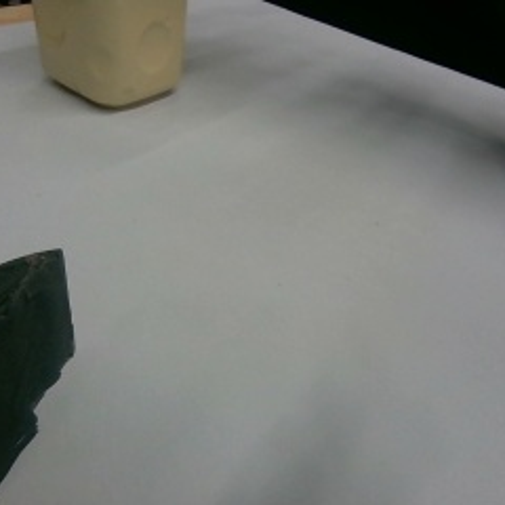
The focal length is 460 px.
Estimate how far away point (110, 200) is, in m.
0.249
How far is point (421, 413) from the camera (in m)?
0.185
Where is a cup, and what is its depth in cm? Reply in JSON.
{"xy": [112, 47], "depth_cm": 28.9}
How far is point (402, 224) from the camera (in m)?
0.282
